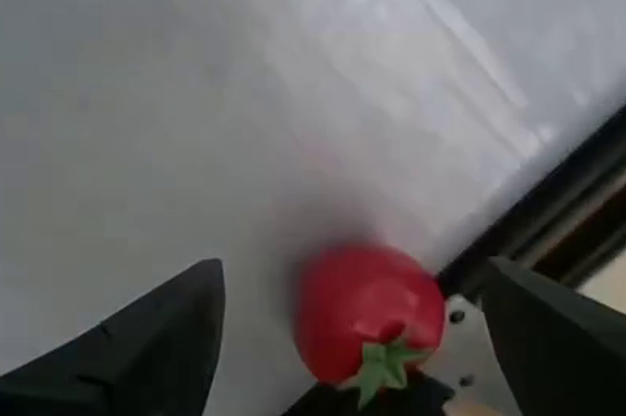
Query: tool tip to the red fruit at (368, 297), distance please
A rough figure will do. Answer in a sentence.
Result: Measured from the fingertips, the red fruit at (368, 297) is 4 inches away.
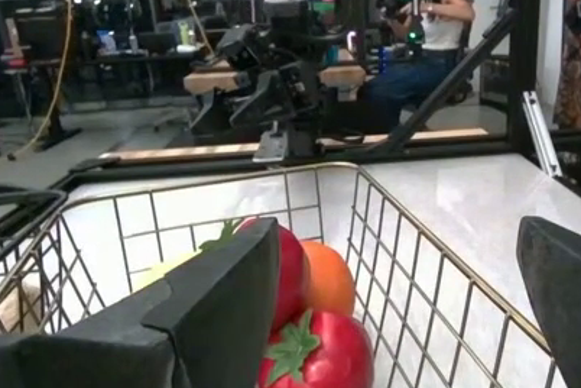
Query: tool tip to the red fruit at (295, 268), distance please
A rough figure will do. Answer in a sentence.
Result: Measured from the fingertips, the red fruit at (295, 268) is 7 inches away.
